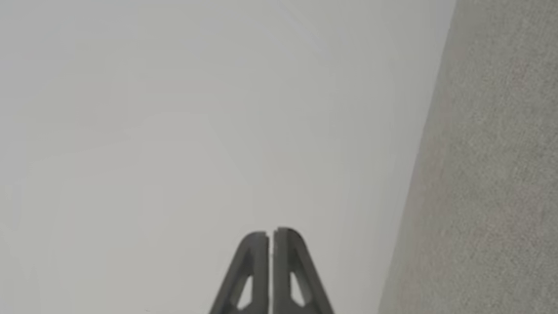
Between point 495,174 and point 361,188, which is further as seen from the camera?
point 361,188

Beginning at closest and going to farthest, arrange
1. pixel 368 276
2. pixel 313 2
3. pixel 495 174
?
pixel 495 174
pixel 313 2
pixel 368 276

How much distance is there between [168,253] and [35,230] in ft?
0.595

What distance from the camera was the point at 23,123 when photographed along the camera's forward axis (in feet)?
1.884

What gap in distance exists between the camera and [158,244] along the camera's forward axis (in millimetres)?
675

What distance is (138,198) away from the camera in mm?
638

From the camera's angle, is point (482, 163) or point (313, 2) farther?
point (313, 2)

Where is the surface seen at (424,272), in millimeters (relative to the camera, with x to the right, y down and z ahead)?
(114, 91, 382)

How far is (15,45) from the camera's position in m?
0.531

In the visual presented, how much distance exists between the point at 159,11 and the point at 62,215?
12.03 inches

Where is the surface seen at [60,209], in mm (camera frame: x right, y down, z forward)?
(-290, 70, 633)

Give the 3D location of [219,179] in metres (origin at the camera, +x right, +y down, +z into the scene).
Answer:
(-0.079, 0.031, 0.639)

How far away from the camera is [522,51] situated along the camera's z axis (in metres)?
0.263

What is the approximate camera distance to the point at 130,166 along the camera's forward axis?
2.023ft

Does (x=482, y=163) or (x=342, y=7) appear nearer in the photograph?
(x=482, y=163)

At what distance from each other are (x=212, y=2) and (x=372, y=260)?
16.96 inches

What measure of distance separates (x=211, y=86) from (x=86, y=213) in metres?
0.245

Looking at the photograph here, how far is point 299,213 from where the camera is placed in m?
0.673

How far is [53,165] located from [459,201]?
492mm

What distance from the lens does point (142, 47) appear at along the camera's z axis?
55.2cm

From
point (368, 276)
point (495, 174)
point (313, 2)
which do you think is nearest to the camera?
point (495, 174)

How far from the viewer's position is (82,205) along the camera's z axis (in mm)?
634

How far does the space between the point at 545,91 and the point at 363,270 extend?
52.9cm
